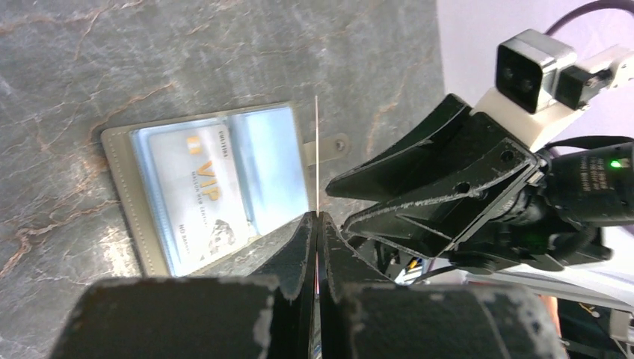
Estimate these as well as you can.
For my lab report, what is the width of the silver card (metres)?
Answer: 0.060
What is the longest dimension of the silver card (metres)?
Answer: 0.093
How far is the silver card from where the picture was taken (metres)?
Answer: 0.202
